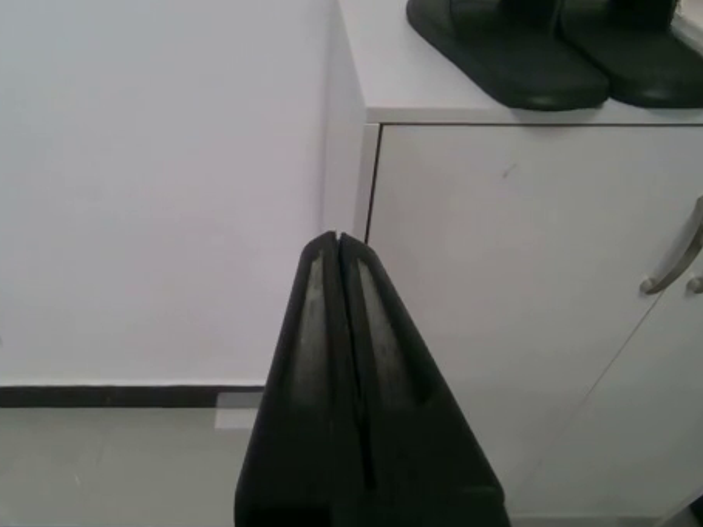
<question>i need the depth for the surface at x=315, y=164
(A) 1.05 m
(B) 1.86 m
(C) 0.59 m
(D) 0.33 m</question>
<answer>(C) 0.59 m</answer>
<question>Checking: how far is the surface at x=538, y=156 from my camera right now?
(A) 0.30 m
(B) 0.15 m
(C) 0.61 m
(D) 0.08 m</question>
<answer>(A) 0.30 m</answer>
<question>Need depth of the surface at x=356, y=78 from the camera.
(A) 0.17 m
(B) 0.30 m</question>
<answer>(B) 0.30 m</answer>
